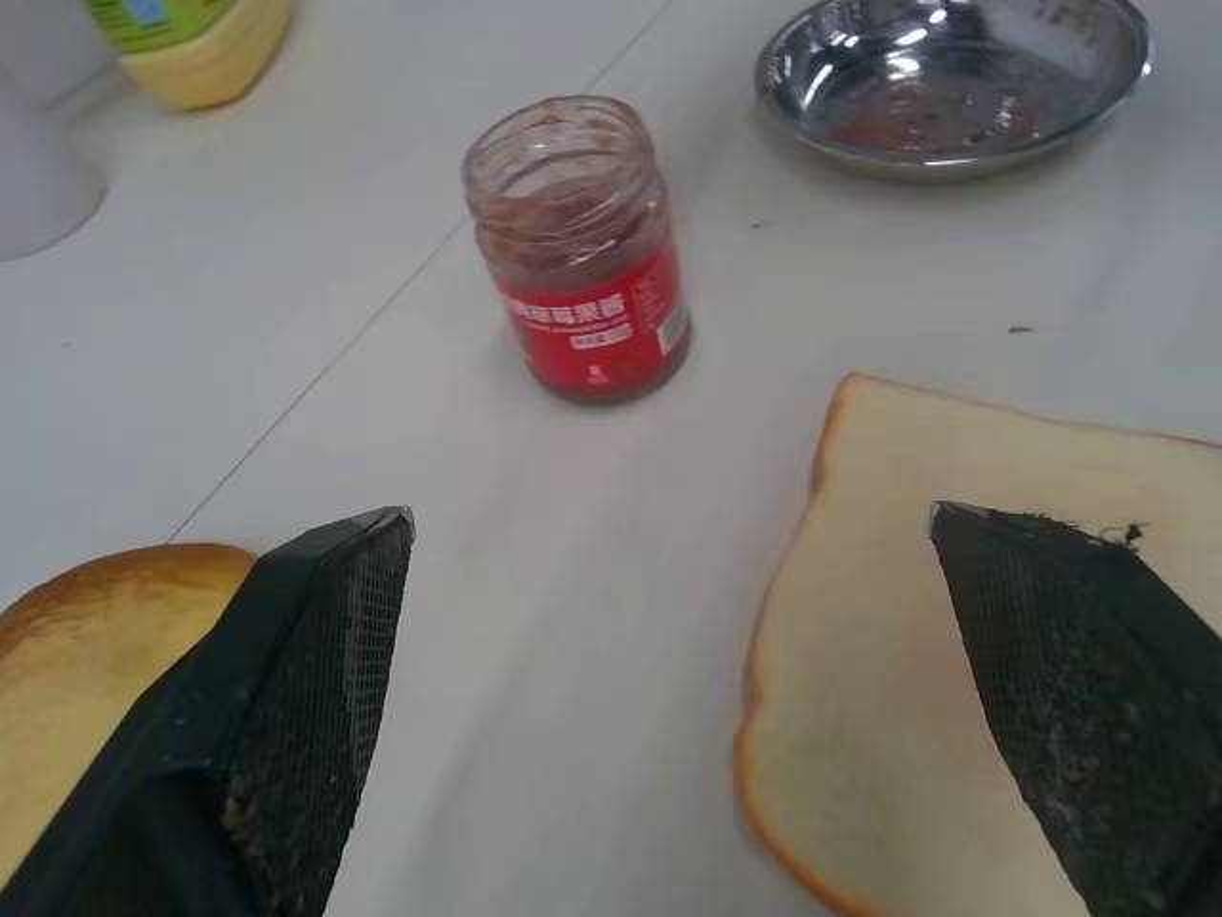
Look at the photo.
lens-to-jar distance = 7.9 inches
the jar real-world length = 3.6 inches
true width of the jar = 2.1 inches
